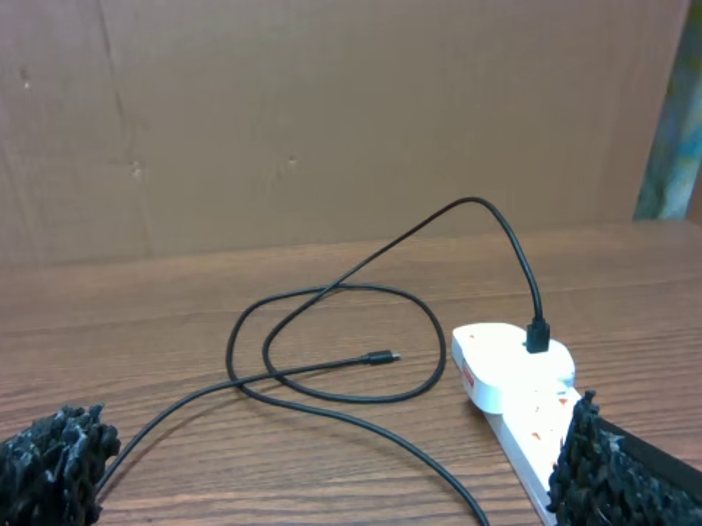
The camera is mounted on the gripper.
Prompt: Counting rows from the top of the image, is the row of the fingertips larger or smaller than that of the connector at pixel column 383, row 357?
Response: larger

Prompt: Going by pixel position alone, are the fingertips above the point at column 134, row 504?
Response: yes

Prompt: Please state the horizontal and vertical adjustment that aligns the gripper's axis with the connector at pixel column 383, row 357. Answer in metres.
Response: right by 0.039 metres, down by 0.169 metres

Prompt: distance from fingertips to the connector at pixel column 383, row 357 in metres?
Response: 0.312 metres

